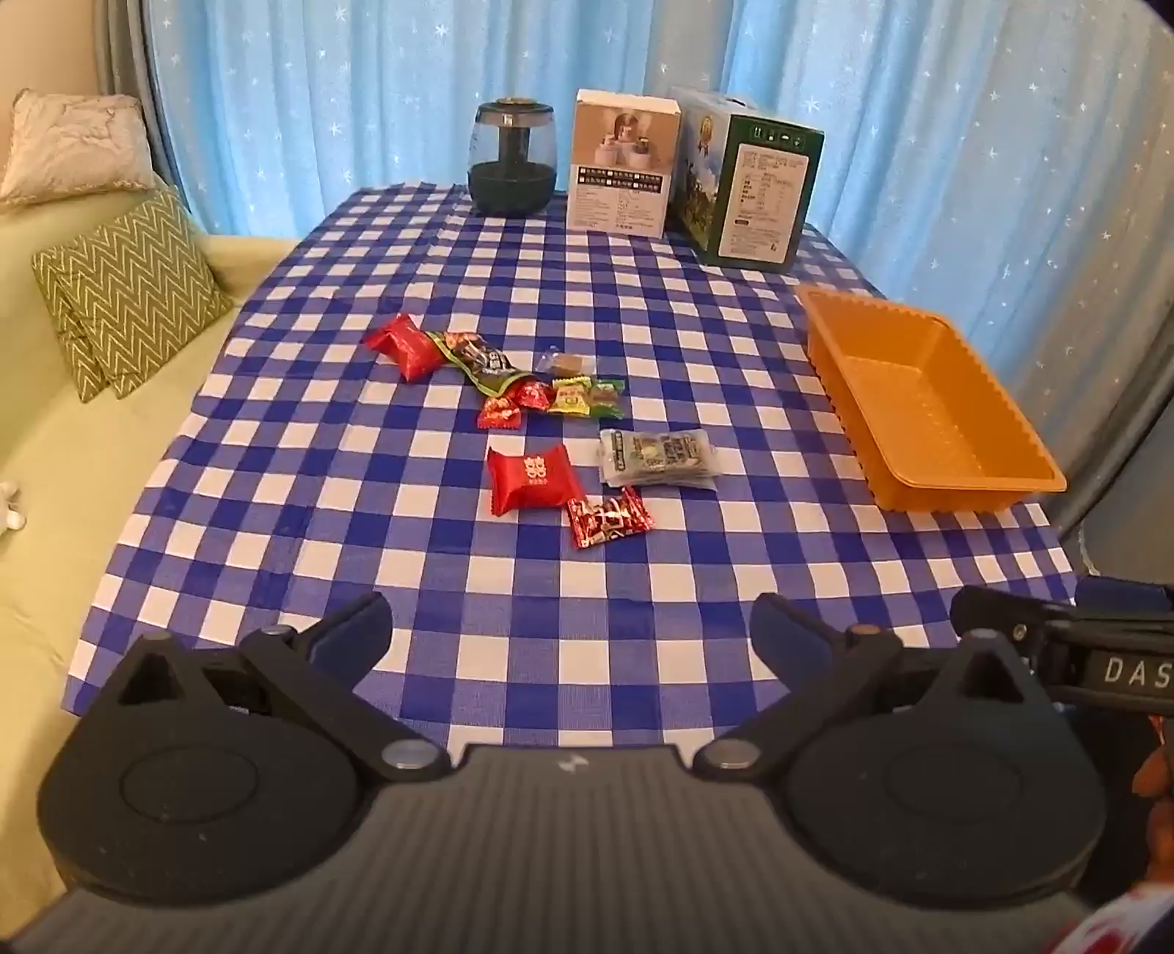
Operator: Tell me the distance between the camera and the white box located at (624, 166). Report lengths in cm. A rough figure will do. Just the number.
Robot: 63
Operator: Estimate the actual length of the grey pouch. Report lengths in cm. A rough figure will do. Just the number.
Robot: 9
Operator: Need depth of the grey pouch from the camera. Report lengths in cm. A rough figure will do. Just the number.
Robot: 38
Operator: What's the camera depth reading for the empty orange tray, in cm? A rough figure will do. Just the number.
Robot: 49
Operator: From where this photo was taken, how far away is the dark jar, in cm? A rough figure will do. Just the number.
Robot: 68
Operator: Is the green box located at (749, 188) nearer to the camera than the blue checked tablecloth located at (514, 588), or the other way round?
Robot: blue checked tablecloth
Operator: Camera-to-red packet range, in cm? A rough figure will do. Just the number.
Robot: 35
